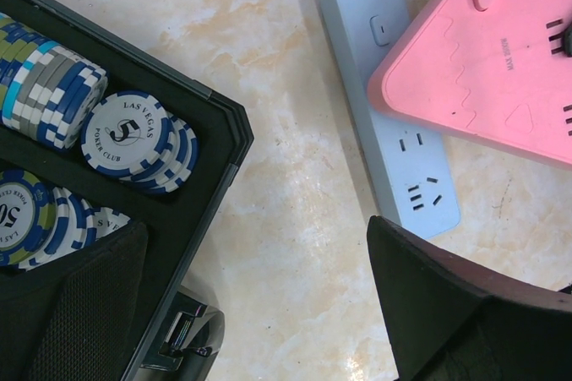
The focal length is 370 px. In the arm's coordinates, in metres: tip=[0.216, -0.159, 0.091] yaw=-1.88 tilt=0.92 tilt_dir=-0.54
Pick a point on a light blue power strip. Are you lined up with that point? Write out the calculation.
Light blue power strip: at (366, 17)
Spot straight below the gripper: (222, 212)
Gap right in the image ≈ 0.080 m
Gap up in the image ≈ 0.118 m
Image right, in the arm's axes = (cos(yaw), sin(yaw)) = (cos(-1.88), sin(-1.88)) = (-0.304, -0.953)
Image up, in the arm's axes = (-sin(yaw), cos(yaw)) = (0.953, -0.304)
Move = gap right × image right + gap up × image up = 0.080 × (-0.304, -0.953) + 0.118 × (0.953, -0.304) = (0.088, -0.112) m
Target = tip + move = (0.216, -0.159) + (0.088, -0.112) = (0.304, -0.271) m
Distance to move = √(0.088² + (-0.112)²) = 0.142 m
Lined up (within 0.02 m)? 0.142 ≥ 0.02, so no
